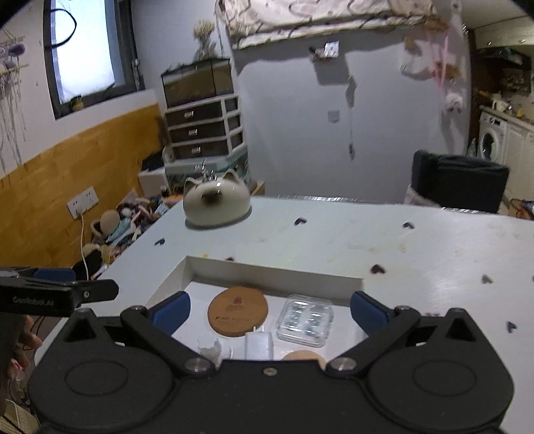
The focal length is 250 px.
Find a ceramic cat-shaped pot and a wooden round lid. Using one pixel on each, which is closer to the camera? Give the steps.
Ceramic cat-shaped pot: pixel (219, 201), depth ≈ 57.6 cm
Wooden round lid: pixel (238, 309), depth ≈ 37.6 cm
Comparison: 37.6 < 57.6
Closer to the camera: wooden round lid
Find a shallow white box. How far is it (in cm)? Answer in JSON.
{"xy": [203, 277], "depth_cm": 45.8}
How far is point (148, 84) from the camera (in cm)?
119.2
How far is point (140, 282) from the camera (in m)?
0.47
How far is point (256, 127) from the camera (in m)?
1.20
